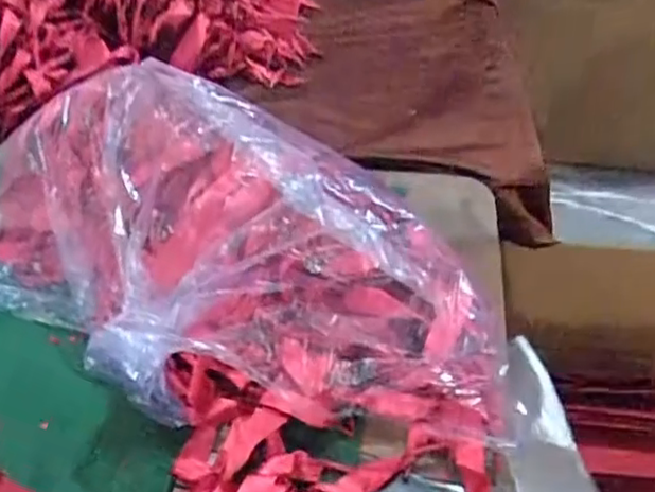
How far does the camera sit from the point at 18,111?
2.815ft

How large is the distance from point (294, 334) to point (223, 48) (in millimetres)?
550

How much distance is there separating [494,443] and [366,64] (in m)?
0.745

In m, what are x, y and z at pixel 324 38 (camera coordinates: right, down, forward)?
(-0.004, -0.309, 1.057)

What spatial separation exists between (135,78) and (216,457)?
33.0 centimetres

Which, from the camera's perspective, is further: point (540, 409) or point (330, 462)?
point (540, 409)

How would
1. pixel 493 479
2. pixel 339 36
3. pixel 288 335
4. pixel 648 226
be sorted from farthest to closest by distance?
pixel 648 226
pixel 339 36
pixel 288 335
pixel 493 479

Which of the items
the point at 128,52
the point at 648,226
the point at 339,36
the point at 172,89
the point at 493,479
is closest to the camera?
the point at 493,479

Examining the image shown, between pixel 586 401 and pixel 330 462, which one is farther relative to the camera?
pixel 586 401

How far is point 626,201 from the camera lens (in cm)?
144.0

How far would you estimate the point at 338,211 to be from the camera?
0.537 m

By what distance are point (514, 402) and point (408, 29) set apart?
0.583 metres

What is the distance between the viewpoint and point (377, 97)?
115.9 centimetres

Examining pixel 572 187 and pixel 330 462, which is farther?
pixel 572 187

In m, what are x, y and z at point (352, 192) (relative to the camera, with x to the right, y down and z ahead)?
(0.020, -0.043, 0.564)

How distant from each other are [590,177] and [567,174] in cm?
4.8

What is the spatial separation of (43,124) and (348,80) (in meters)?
0.553

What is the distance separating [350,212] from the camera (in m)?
0.543

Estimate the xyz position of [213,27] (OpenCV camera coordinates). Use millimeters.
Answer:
(-153, -293, 943)

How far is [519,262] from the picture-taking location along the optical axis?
78.6 cm

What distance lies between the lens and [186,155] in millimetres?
565

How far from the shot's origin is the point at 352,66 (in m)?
1.063

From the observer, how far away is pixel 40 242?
60.6 centimetres
